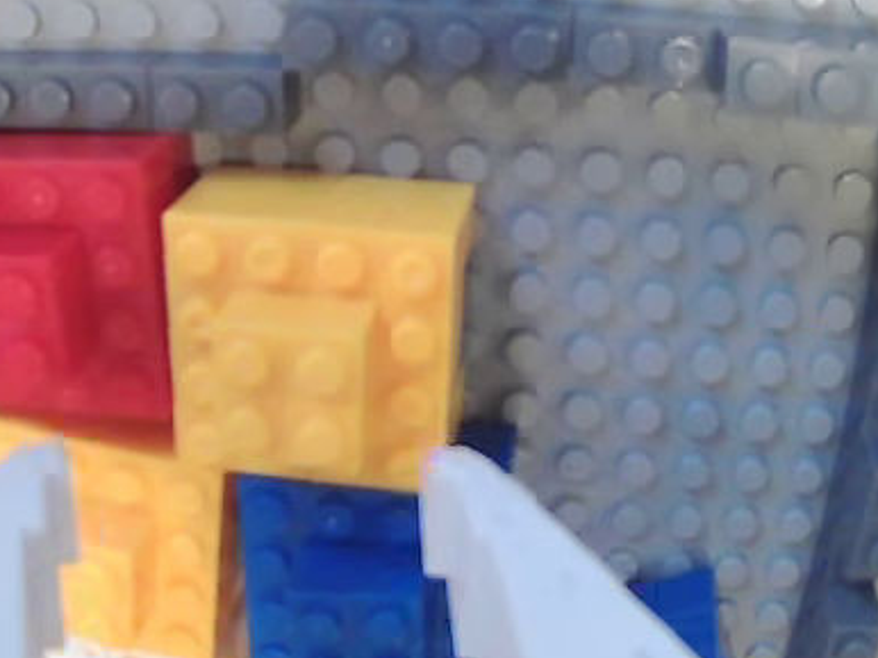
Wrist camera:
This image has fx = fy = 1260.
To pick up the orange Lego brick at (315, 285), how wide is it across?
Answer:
33 mm
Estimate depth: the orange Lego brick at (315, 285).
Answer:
138 mm
